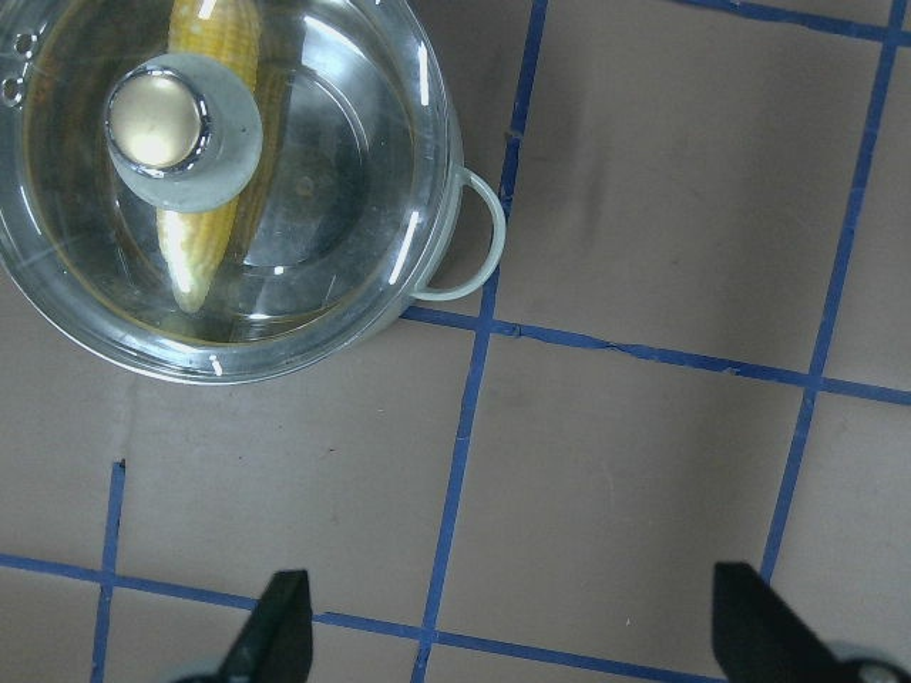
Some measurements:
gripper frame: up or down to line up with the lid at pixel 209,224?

up

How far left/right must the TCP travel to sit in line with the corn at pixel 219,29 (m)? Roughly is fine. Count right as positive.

-0.14

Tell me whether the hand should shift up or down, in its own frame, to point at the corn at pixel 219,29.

up

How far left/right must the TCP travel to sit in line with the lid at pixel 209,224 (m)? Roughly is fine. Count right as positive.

-0.16

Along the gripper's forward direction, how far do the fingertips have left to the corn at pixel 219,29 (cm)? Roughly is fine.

22

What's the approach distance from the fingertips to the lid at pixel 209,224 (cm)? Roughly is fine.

23

